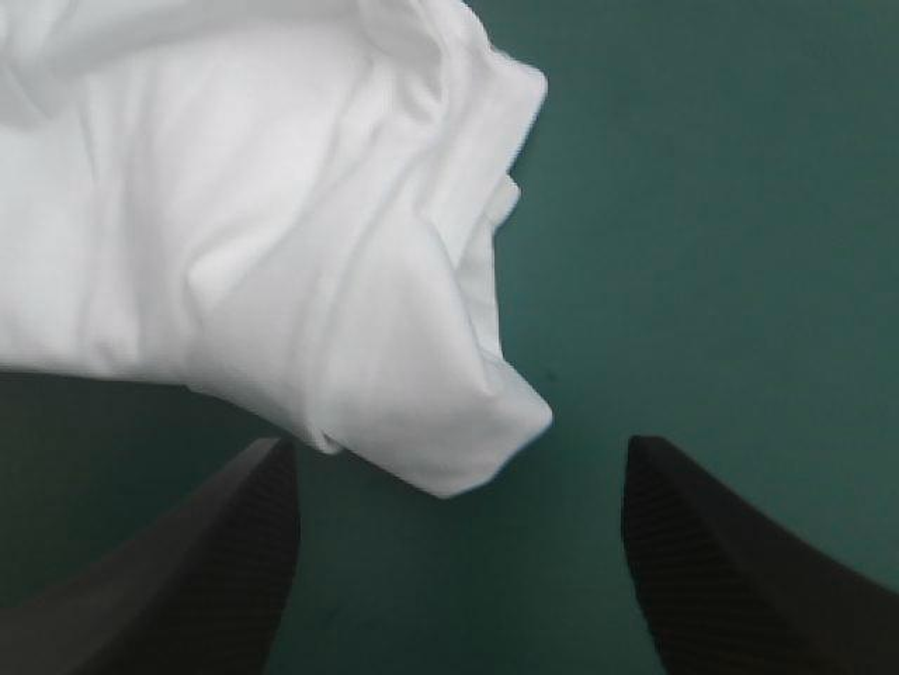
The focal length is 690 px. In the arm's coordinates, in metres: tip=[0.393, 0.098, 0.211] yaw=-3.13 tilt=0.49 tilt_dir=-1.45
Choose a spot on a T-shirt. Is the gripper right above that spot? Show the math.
T-shirt: pixel (253, 211)
Where the gripper would land: (469, 441)
Error right in the picture ≈ -0.077 m
Error up in the picture ≈ 0.078 m
Picture right, in the arm's axes = (cos(yaw), sin(yaw)) = (cos(-3.13), sin(-3.13)) = (-1.000, -0.012)
Picture up, in the arm's axes = (-sin(yaw), cos(yaw)) = (0.012, -1.000)
Move = error right × picture right + error up × picture up = -0.077 × (-1.000, -0.012) + 0.078 × (0.012, -1.000) = (0.078, -0.077) m
New position = tip + move = (0.393, 0.098) + (0.078, -0.077) = (0.471, 0.021) m
Distance to move = √(0.078² + (-0.077)²) = 0.110 m
Lined up (within 0.02 m)? 0.110 ≥ 0.02, so no
